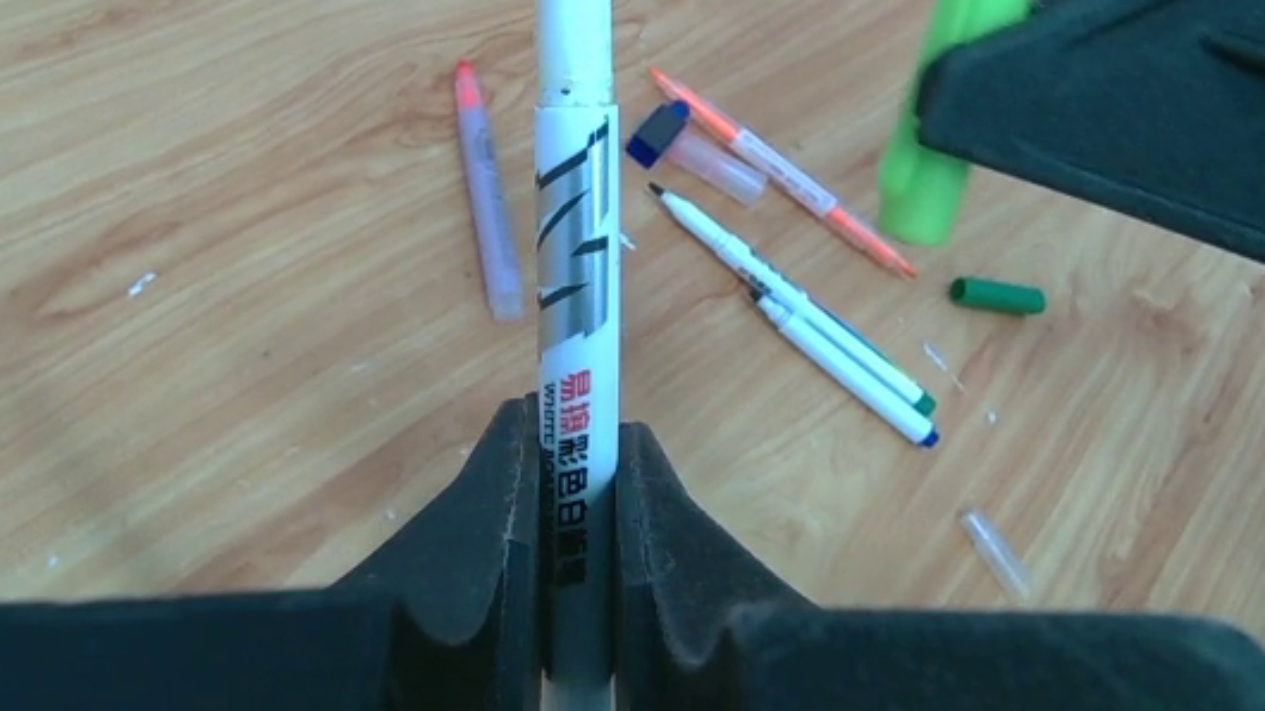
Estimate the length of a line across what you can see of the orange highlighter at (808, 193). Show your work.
Physical span ≈ 13.7 cm
Edge pixels: (650, 70), (913, 275)
Apparent span = sqrt((913 - 650)^2 + (275 - 70)^2) = 333 px
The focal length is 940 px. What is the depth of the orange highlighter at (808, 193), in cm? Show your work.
Distance = focal length * physical span / apparent span = 940 * 13.7 / 333 = 38.7 cm
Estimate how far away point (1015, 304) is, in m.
0.39
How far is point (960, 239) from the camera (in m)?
0.41
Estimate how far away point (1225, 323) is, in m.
0.46
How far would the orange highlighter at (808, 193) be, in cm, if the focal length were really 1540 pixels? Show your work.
Distance = focal length * physical span / apparent span = 1540 * 13.7 / 333 = 63.4 cm
